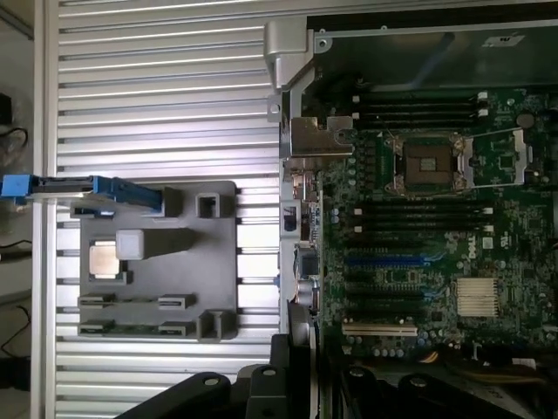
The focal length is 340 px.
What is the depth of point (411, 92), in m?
0.420
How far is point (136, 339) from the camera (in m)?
0.463
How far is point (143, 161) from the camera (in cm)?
47.5
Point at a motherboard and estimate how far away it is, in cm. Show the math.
Location: (438, 244)
Opposite edges: (437, 91), (439, 344)
Apparent span = √((439 − 437)² + (344 − 91)²) = 253 px
Physical span ≈ 30.5 cm
Distance = focal length × physical span ÷ apparent span = 340 × 30.5 ÷ 253 = 41.0 cm
